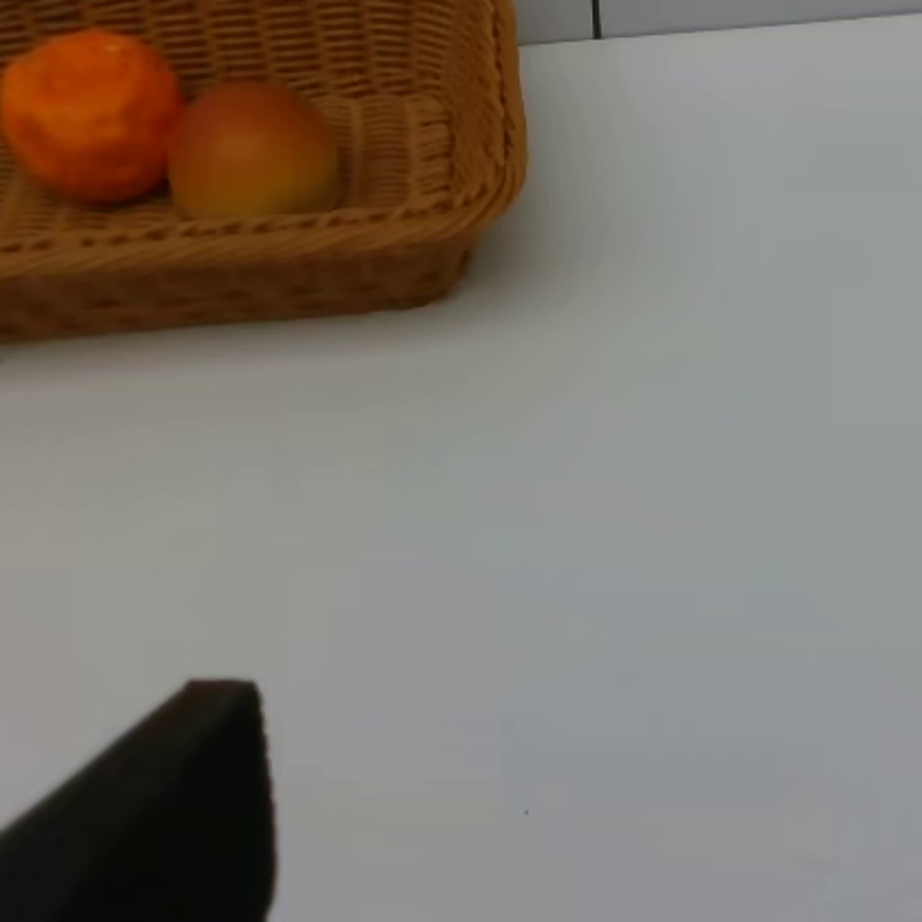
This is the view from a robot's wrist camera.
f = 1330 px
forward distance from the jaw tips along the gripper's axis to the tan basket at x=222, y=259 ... 36.9 cm
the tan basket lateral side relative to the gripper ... Left
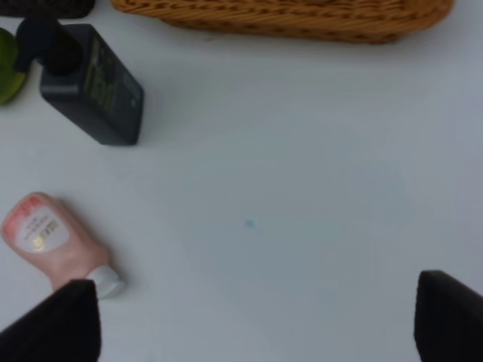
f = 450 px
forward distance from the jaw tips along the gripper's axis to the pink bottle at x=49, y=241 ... 23.3 cm
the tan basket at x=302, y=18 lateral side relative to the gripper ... Right
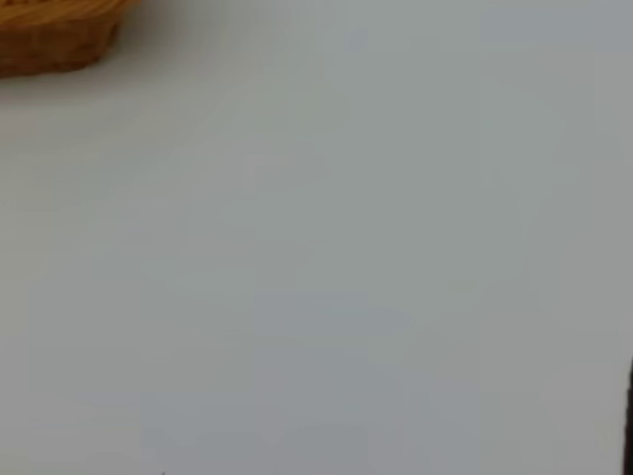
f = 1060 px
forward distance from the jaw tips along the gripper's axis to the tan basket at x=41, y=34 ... 39.7 cm
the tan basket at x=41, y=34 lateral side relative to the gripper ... Left
